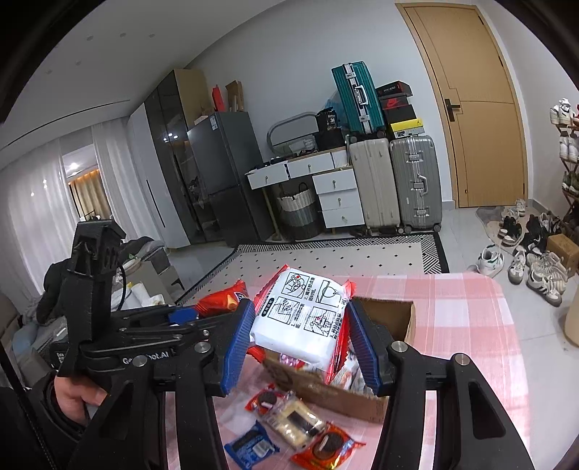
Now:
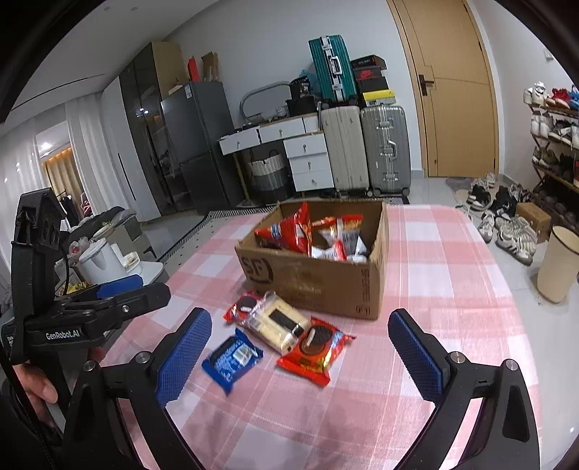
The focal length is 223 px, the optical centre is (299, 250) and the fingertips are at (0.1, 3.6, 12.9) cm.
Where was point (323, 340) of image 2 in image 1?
[334, 448]
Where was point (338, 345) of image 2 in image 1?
[347, 452]
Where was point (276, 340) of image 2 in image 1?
[292, 438]
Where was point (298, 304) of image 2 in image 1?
[316, 401]
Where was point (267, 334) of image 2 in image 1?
[284, 433]
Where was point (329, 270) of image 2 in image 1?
[346, 394]
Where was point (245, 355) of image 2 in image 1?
[263, 450]
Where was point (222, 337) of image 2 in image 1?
[244, 427]
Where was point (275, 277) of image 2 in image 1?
[295, 383]
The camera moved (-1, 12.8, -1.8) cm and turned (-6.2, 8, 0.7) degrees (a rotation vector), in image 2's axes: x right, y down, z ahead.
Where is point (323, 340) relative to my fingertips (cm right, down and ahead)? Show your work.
Same point in image 1: (334, 448)
Lens distortion: too large to triangulate
Depth by eye ≈ 25.4 cm
Right of the camera ≈ 2.9 cm
Down from the camera ≈ 11.1 cm
Offset = (right, down, depth) − fingertips = (2.9, 11.1, 25.4) − (0.1, 3.6, 12.9) = (2.8, 7.5, 12.5) cm
Between the fingers? no
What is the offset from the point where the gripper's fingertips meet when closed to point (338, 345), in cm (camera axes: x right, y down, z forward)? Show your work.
Same point in image 1: (347, 452)
Lens distortion: too large to triangulate
Depth by eye ≈ 24.9 cm
Right of the camera ≈ 4.7 cm
Down from the camera ≈ 11.5 cm
Offset = (right, down, depth) − fingertips = (4.7, 11.5, 24.9) − (0.1, 3.6, 12.9) = (4.6, 7.9, 12.0) cm
Between the fingers? no
